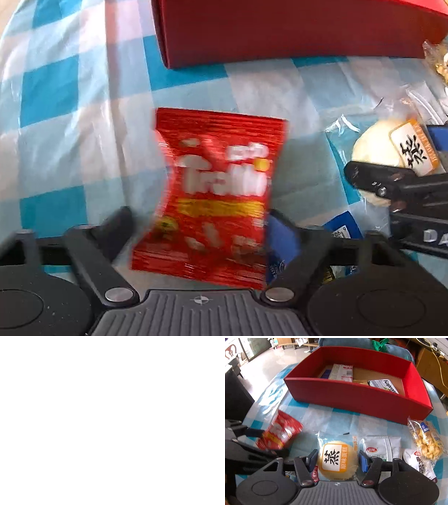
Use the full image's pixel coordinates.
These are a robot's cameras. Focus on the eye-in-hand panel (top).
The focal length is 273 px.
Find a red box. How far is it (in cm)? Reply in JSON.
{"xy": [274, 26], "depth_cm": 16.3}
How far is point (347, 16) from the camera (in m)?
0.16
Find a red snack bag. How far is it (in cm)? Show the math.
Position in the image: (216, 197)
Edges: (196, 280), (220, 112)
Span in pixels = √((220 − 196)² + (280 − 112)²) = 170 px
Real span ≈ 9.3 cm
Distance = focal length × real span ÷ span in pixels = 273 × 9.3 ÷ 170 = 14.9 cm
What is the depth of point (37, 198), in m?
0.16
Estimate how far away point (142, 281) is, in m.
0.14
